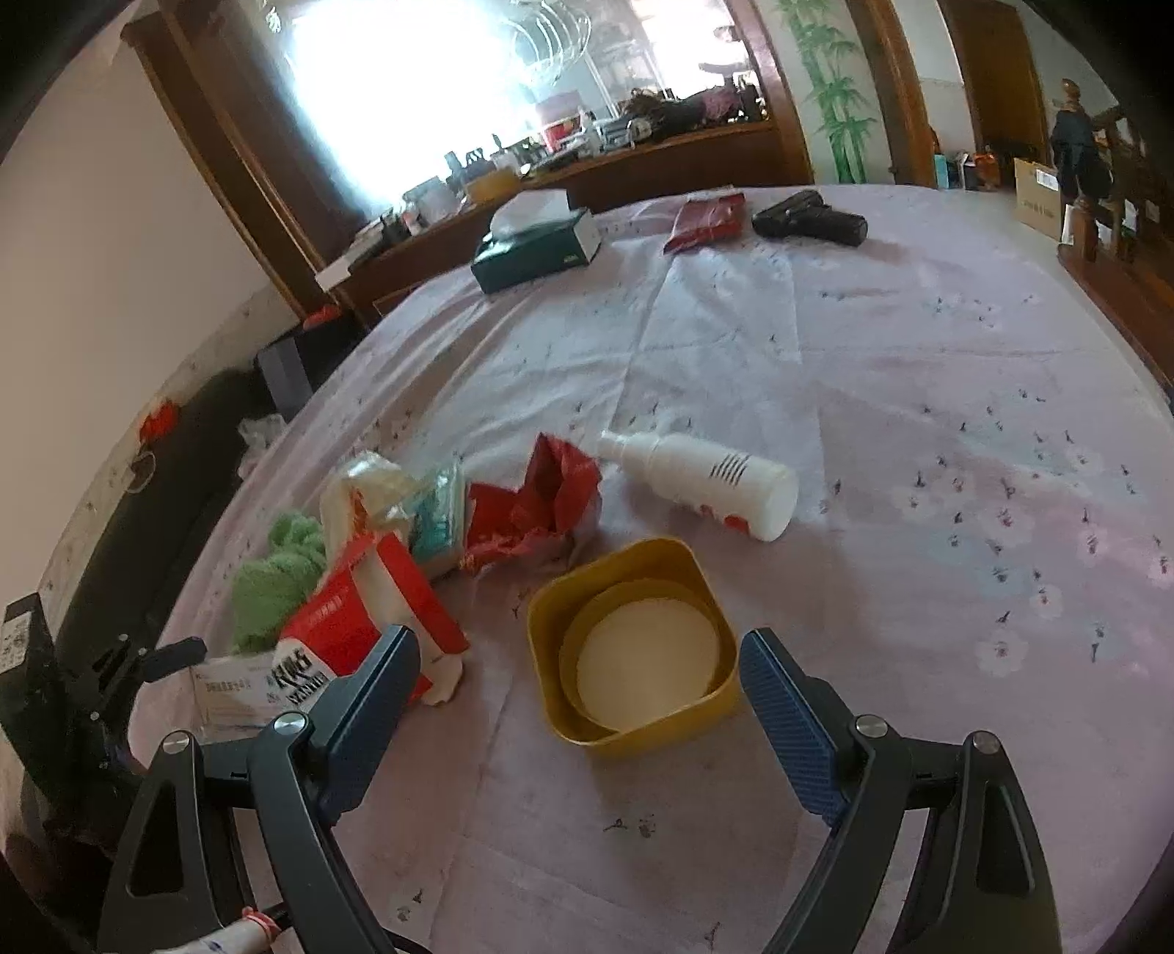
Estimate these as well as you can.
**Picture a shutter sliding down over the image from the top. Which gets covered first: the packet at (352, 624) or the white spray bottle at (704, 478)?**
the white spray bottle

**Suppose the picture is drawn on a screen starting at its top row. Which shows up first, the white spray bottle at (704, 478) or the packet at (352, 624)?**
the white spray bottle

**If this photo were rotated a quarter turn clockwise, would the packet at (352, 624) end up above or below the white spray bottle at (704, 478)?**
above

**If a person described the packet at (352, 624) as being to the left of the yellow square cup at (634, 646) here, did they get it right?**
yes

